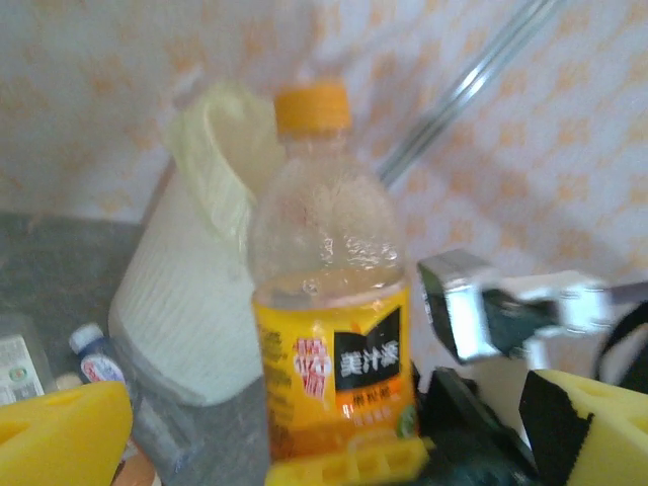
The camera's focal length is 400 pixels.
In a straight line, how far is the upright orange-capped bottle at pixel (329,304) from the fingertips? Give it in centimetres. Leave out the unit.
5.1
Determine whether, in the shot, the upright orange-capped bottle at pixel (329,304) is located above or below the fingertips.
above
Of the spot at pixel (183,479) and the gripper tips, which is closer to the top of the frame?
the gripper tips
